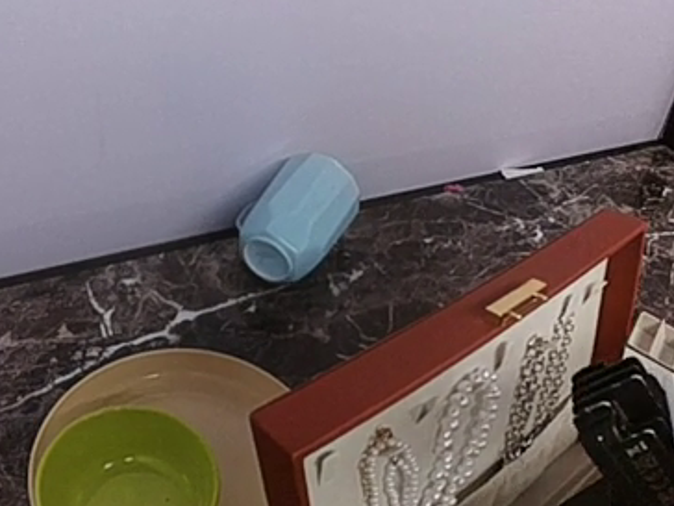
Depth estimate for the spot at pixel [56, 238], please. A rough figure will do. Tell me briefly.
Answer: Somewhere near 556 millimetres.
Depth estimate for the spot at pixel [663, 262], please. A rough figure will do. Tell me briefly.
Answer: Somewhere near 655 millimetres.
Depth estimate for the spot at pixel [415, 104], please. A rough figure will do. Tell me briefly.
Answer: Somewhere near 655 millimetres.
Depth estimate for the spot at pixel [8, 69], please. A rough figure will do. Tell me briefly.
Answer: Somewhere near 439 millimetres.
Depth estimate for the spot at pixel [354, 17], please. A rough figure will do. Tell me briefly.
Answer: Somewhere near 555 millimetres.
